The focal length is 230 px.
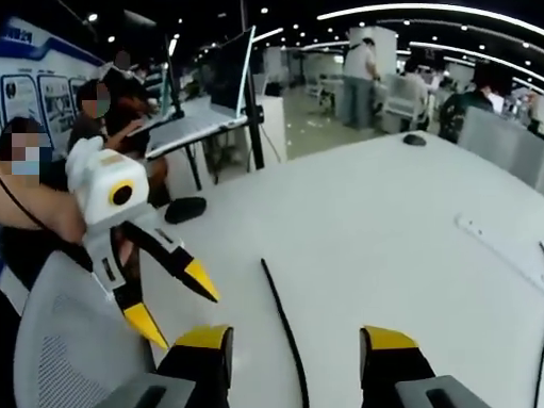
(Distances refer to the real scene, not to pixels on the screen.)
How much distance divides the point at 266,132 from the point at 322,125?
6.105ft

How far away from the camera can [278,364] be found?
20.4 cm

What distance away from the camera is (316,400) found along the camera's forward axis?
0.533 feet

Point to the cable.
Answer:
[286, 329]

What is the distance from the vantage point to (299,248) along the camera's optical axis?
353 mm

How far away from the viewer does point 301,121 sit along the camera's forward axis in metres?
3.66

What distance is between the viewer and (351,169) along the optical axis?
566 millimetres

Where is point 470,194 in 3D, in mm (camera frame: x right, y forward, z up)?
(518, 423, 37)

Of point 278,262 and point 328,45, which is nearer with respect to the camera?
point 278,262

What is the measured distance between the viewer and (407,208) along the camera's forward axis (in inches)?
16.02

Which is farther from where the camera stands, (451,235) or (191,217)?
(191,217)

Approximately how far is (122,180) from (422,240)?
433mm

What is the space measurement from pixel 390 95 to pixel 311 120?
1552mm

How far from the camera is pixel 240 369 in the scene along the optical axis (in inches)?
7.98

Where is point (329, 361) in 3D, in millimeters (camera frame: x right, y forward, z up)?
(61, 198, -173)

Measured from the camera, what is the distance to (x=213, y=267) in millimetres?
339

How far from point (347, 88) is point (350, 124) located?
55.8cm

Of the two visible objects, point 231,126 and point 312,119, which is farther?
point 312,119
